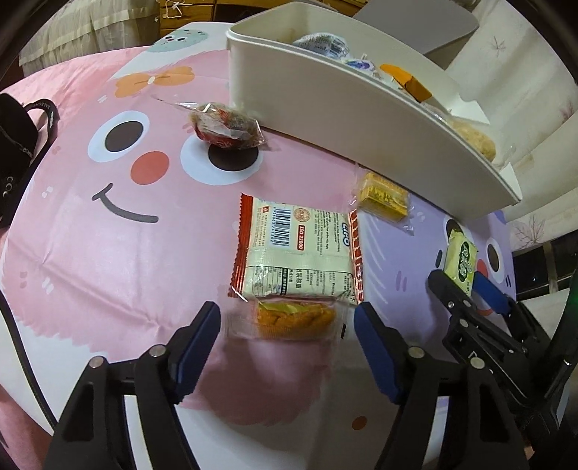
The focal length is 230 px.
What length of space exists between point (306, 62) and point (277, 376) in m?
0.199

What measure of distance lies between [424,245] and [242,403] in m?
0.196

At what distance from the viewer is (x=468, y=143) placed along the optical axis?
12.7cm

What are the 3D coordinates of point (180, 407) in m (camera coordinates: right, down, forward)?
(-0.066, 0.104, 0.100)

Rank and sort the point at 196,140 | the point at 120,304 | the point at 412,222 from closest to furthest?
the point at 120,304 < the point at 196,140 < the point at 412,222

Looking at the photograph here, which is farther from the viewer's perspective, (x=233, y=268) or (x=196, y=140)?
(x=196, y=140)

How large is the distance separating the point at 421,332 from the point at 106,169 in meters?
0.296

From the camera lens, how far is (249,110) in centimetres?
17.1

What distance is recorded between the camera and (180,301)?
0.125 m

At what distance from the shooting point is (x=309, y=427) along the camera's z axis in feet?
0.368

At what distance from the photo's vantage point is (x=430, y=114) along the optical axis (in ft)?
0.400

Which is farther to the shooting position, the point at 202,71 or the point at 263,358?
the point at 202,71

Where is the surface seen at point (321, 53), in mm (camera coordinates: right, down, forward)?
(42, -232, 226)

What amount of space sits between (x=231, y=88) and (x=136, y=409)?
0.802 ft

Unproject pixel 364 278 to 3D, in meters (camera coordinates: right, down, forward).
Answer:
(0.056, 0.031, 0.161)

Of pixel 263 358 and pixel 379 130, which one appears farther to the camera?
pixel 379 130

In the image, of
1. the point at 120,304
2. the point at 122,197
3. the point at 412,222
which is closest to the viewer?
the point at 120,304

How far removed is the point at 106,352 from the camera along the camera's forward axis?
9.8 centimetres

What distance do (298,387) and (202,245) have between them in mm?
110

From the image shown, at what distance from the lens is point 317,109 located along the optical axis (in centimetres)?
15.5

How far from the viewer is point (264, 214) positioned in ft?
0.482

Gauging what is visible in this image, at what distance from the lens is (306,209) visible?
152mm

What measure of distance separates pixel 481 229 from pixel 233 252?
31.3 centimetres
